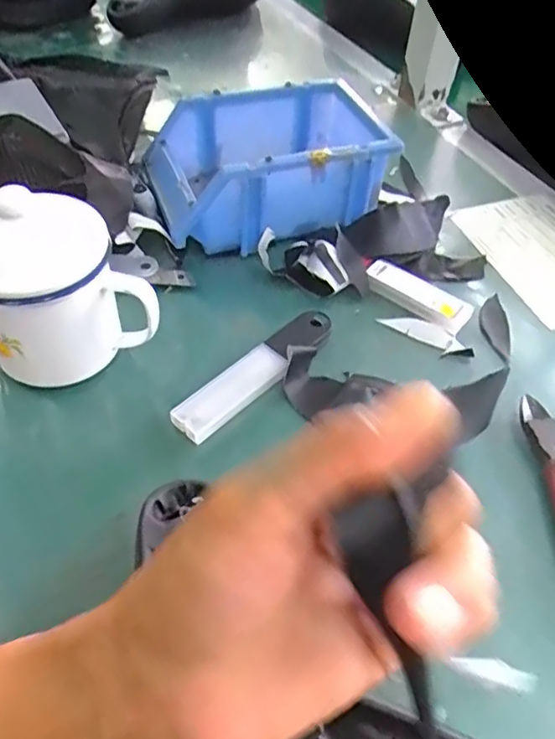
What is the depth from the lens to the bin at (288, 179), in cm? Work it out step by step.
Opposite edges: (151, 189), (403, 146)
Real span across the view ≈ 20.5 cm
Span in pixels = √((403 - 151)² + (189 - 146)²) = 256 px
Focal length ≈ 590 px
Distance = focal length · real span / span in pixels = 590 · 20.5 / 256 = 47.2 cm
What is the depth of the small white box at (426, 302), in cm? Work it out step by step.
Opposite edges: (366, 269), (467, 322)
Real span across the view ≈ 8.3 cm
Span in pixels = √((467 - 366)² + (322 - 269)²) = 114 px
Distance = focal length · real span / span in pixels = 590 · 8.3 / 114 = 43.0 cm
